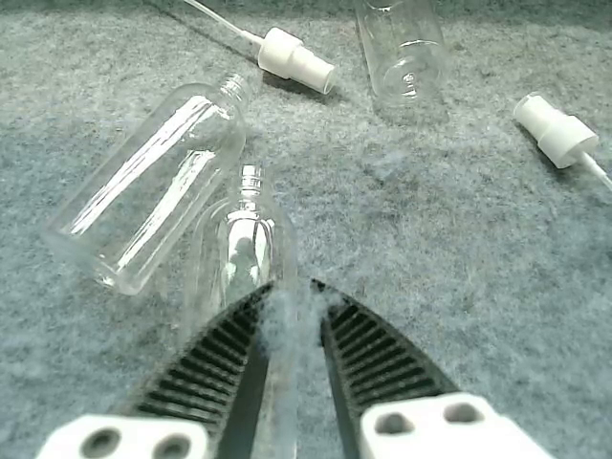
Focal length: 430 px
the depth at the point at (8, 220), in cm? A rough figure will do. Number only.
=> 19
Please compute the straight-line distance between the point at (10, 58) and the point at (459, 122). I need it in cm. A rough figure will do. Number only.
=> 25
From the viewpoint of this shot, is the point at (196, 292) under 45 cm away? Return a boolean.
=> true
